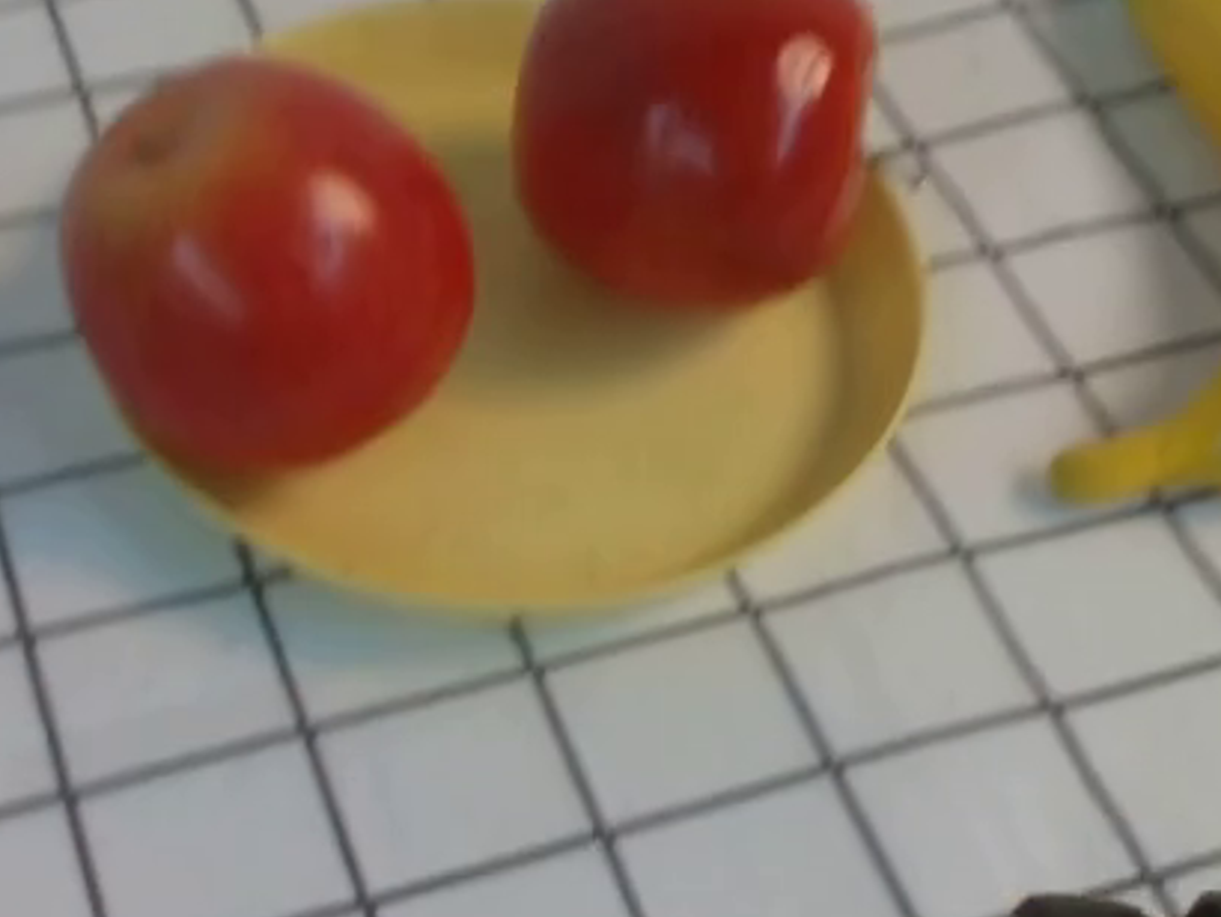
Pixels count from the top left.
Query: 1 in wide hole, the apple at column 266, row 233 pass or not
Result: No
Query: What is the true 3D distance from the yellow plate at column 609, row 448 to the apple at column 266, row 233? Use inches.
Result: 3.9 in
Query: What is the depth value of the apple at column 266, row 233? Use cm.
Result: 32.2 cm
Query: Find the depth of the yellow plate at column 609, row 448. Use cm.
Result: 38.7 cm
